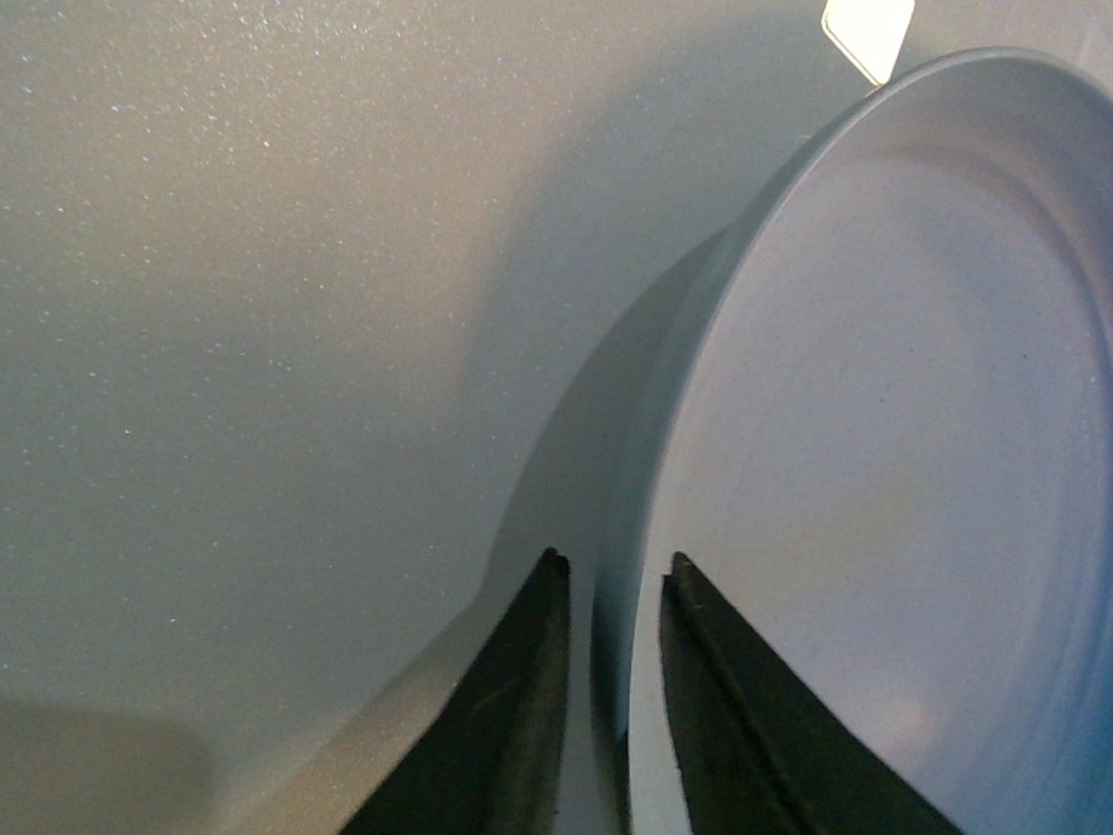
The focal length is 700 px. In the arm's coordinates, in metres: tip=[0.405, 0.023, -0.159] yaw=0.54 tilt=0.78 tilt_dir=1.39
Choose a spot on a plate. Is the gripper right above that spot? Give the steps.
Plate: at (872, 439)
Spot straight below the gripper: (616, 572)
Offset right in the picture ≈ 0.069 m
Offset up in the picture ≈ 0.022 m
Picture right, in the arm's axes = (cos(yaw), sin(yaw)) = (cos(0.54), sin(0.54)) = (0.858, 0.514)
Picture up, in the arm's axes = (-sin(yaw), cos(yaw)) = (-0.514, 0.858)
Move = offset right · picture right + offset up · picture up = 0.069 · (0.858, 0.514) + 0.022 · (-0.514, 0.858) = (0.048, 0.054) m
New position = tip + move = (0.405, 0.023) + (0.048, 0.054) = (0.453, 0.077) m
Length of the move = √(0.048² + 0.054²) = 0.072 m
Lined up (within 0.02 m)? 0.072 ≥ 0.02, so no
